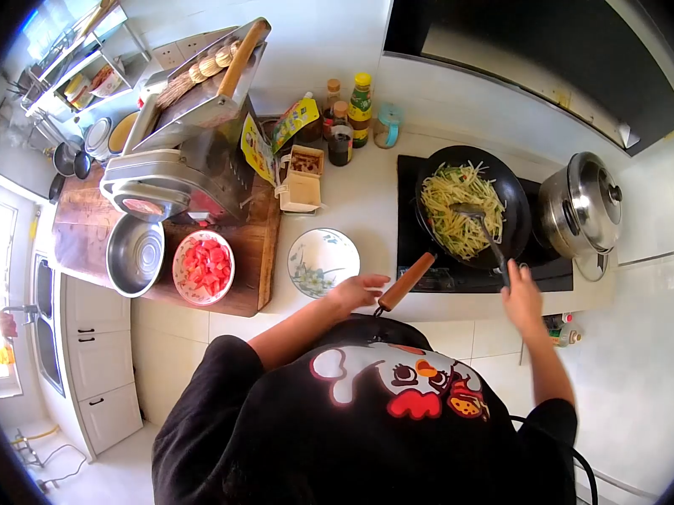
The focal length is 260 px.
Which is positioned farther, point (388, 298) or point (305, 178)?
point (305, 178)

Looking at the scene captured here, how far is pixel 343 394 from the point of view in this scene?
0.205 metres

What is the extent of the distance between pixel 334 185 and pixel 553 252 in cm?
79.9

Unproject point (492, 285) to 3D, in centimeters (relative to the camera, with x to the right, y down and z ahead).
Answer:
(48.1, 10.7, 69.6)

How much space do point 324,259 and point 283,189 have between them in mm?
210

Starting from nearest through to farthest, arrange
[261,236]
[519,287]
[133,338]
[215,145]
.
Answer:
[519,287] < [215,145] < [261,236] < [133,338]

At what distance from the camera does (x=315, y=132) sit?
67.7 cm

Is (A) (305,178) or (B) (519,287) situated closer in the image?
(B) (519,287)

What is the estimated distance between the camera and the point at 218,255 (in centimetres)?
59.3

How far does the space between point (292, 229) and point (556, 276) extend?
0.958 metres

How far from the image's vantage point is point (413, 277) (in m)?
0.489

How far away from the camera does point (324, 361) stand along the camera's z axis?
0.236m

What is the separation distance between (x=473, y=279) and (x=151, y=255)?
3.132 ft

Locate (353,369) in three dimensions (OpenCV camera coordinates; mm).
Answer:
(14, 111, 227)

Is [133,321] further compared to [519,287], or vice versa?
[133,321]

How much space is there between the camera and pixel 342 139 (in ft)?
1.946

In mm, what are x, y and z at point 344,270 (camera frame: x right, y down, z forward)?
(19, 49, 688)

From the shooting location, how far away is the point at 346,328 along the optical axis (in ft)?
1.446

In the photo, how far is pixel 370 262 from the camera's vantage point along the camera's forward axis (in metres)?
0.659

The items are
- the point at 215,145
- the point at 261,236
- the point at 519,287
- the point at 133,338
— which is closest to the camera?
the point at 519,287

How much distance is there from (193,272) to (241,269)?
0.130 meters

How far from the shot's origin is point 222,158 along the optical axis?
0.484 meters

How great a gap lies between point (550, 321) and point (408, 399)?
65.89 inches
